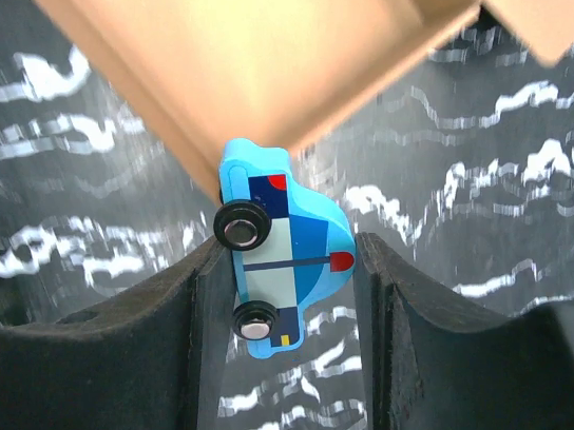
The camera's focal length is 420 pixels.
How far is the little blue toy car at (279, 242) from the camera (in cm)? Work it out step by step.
Actual size ≈ 3.7 cm
Edge pixels: (232, 252), (349, 228)
Size in the image = √((349 - 232)² + (252 - 228)²) = 119 px
Depth = focal length × actual size / size in the image = 420 × 3.7 / 119 = 13.1 cm
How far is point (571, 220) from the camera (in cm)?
33.9
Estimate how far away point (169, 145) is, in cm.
22.0
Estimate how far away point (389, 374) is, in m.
0.09
